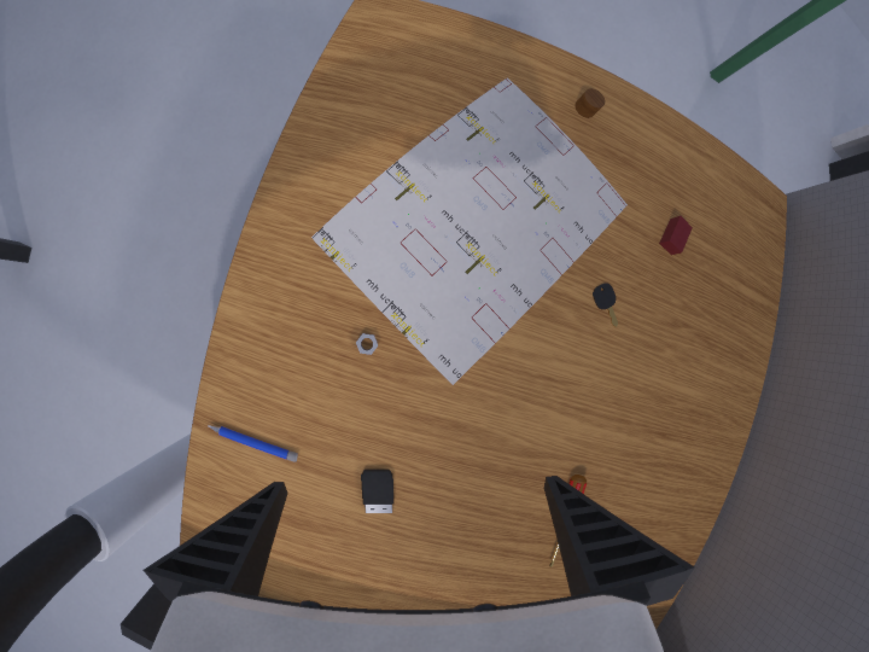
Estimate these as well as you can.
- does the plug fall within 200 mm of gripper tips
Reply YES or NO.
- NO
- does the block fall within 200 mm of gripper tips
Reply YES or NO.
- NO
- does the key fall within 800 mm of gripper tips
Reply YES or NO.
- YES
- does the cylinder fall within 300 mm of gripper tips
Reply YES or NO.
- NO
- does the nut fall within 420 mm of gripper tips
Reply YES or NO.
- YES
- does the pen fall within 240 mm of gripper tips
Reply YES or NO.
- NO
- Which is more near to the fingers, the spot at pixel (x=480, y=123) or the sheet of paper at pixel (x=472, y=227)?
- Of the two candidates, the spot at pixel (x=480, y=123) and the sheet of paper, the one nearest the TCP is the sheet of paper.
